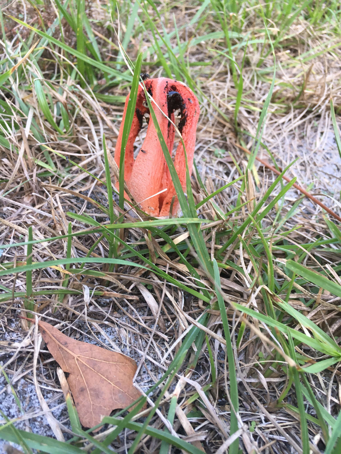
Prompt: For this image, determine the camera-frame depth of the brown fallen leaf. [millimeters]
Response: 143 mm.

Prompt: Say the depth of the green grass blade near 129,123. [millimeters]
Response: 152 mm.

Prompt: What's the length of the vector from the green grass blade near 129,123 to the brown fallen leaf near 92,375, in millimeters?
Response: 101 mm.

